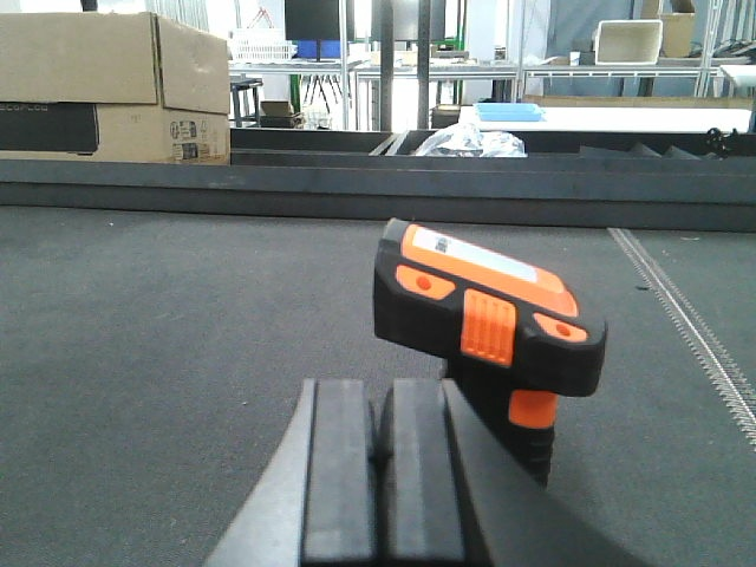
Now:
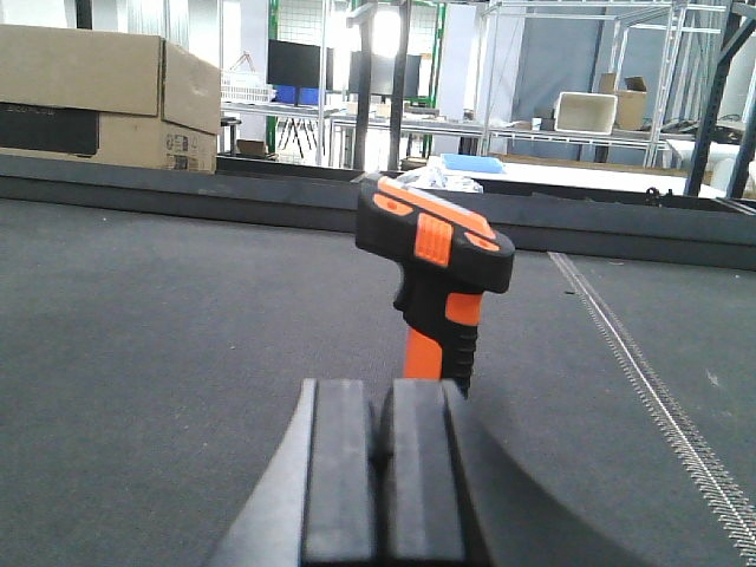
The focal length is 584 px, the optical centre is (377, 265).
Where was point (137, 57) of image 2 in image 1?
[129, 39]
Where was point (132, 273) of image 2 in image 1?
[136, 298]
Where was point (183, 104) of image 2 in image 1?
[186, 86]
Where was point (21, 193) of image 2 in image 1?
[25, 198]
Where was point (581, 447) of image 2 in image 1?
[691, 545]
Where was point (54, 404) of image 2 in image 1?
[30, 510]
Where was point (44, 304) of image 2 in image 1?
[34, 351]
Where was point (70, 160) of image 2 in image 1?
[70, 159]
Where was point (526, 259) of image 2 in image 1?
[583, 240]
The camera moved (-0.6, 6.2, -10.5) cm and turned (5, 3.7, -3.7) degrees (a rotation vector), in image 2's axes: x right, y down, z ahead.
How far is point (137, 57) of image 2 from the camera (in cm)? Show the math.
Match in image 1: (129, 39)
Lens distortion: small
Corrected for the turn = (129, 39) rotated by (-5, -3.7, 3.7) degrees = (105, 74)
Shift in x = 105 − 137 = -32 px
Pixels from centre = 105 − 377 = -272 px
Depth = (focal length × move right − pixels from centre × move ahead) ÷ shift = (584 × (-0.6) − (-272) × (-10.5)) ÷ (-32) = (-350.4 − 2856) ÷ (-32) = -3206.4 ÷ (-32) = 100.2 cm
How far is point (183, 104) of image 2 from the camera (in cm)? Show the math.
Match in image 1: (186, 86)
Lens distortion: small
Corrected for the turn = (186, 86) rotated by (-5, -3.7, 3.7) degrees = (159, 124)
Shift in x = 159 − 183 = -24 px
Pixels from centre = 159 − 377 = -218 px
Depth = (focal length × move right − pixels from centre × move ahead) ÷ shift = (584 × (-0.6) − (-218) × (-10.5)) ÷ (-24) = (-350.4 − 2289) ÷ (-24) = -2639.4 ÷ (-24) = 110.0 cm
